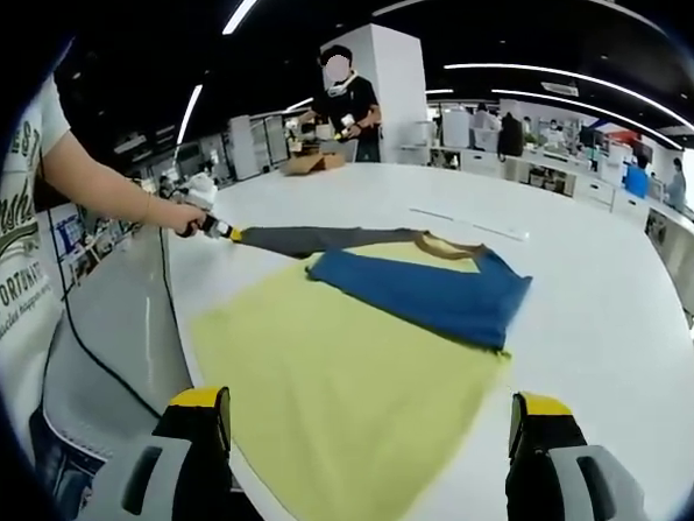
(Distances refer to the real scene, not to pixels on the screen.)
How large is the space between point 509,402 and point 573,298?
0.219m

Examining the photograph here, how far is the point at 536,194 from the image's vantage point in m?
0.662

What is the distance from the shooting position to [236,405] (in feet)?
0.671

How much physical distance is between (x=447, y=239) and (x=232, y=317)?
39.8 cm

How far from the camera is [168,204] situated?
0.385 metres

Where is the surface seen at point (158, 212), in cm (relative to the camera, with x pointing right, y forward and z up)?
(-36.0, 36.5, 9.7)

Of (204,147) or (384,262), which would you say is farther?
(204,147)

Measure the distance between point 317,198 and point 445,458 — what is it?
2.593 ft

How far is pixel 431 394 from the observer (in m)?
0.182

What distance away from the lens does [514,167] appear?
2001 millimetres

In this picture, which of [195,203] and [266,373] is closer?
[266,373]

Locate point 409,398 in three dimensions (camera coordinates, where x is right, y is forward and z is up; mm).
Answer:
(52, 185, -118)

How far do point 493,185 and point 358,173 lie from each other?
2.022 ft

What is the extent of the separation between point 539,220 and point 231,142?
592.9cm

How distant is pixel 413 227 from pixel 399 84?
3207 millimetres

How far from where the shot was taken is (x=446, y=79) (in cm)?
447.8

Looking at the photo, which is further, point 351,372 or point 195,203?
point 195,203

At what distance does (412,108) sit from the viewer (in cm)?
285.6

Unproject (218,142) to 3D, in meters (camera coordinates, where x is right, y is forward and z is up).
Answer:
(-3.003, 4.694, 2.745)

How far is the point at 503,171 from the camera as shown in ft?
6.283

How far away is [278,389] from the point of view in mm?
216

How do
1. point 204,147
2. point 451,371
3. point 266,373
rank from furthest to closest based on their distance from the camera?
point 204,147 > point 266,373 > point 451,371

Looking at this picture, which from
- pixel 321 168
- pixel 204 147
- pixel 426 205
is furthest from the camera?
pixel 204 147
